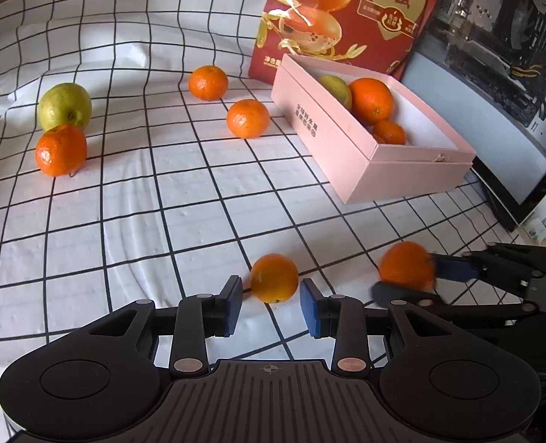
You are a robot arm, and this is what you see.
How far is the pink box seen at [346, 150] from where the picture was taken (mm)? 227 millimetres
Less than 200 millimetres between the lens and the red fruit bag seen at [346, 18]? nope
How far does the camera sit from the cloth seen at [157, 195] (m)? 0.201 metres
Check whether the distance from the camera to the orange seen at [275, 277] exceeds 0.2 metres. nope
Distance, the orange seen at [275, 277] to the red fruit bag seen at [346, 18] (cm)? 34.9 centimetres
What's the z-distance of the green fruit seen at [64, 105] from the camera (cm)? 18.0 centimetres
